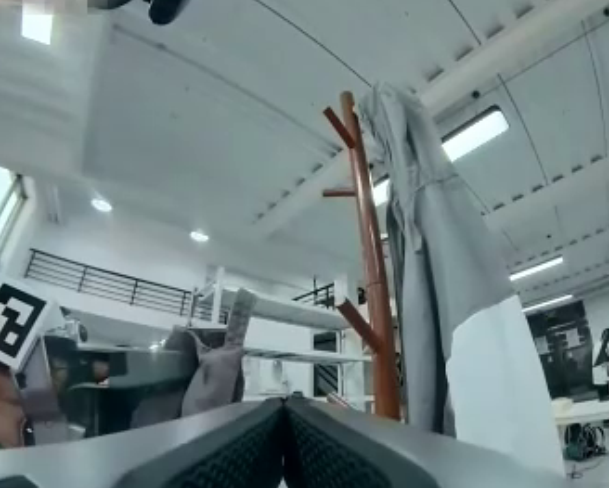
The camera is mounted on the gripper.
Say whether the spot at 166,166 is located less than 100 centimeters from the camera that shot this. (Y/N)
N.
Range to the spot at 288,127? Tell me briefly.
Around 204 centimeters.
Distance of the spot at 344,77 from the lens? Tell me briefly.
I'd say 169 centimeters.
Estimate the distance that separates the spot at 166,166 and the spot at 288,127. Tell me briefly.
It comes to 119 centimeters.
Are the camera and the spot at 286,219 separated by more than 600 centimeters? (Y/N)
N.
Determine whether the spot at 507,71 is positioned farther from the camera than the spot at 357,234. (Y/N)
N.
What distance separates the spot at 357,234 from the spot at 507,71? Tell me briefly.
Roughly 222 centimeters.
